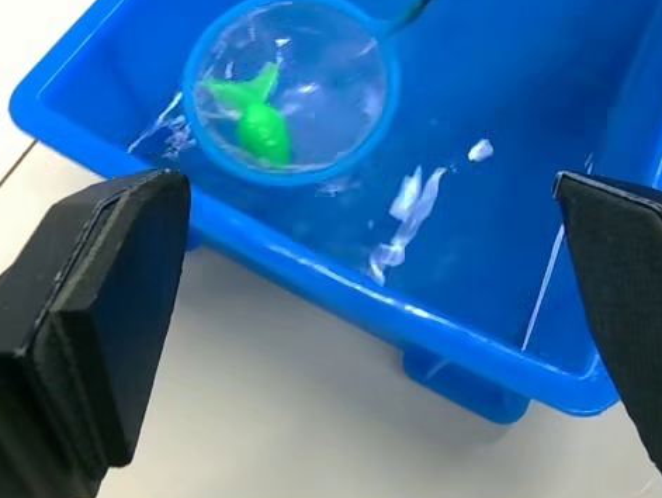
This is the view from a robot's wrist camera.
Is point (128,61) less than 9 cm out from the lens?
No.

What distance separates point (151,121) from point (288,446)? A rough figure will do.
~14 cm.

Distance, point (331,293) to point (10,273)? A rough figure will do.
~10 cm.

